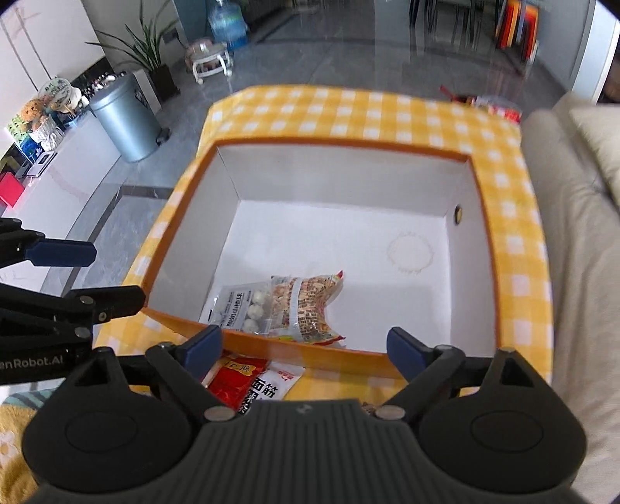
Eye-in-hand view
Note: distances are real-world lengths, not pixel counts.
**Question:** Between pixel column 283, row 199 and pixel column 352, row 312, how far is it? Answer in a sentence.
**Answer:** The distance separating pixel column 352, row 312 and pixel column 283, row 199 is roughly 180 millimetres.

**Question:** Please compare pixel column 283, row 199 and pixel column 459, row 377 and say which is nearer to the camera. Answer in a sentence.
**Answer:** Comparing pixel column 283, row 199 with pixel column 459, row 377, the nearer to the camera is pixel column 459, row 377.

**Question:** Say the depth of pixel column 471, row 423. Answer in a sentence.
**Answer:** Pixel column 471, row 423 appears at a camera distance of 49 millimetres.

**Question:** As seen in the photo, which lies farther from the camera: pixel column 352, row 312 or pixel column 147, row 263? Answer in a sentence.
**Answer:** As for pixel column 352, row 312 and pixel column 147, row 263, the farther away is pixel column 147, row 263.

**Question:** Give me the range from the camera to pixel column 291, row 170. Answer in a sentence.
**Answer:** The range from the camera to pixel column 291, row 170 is 339 millimetres.

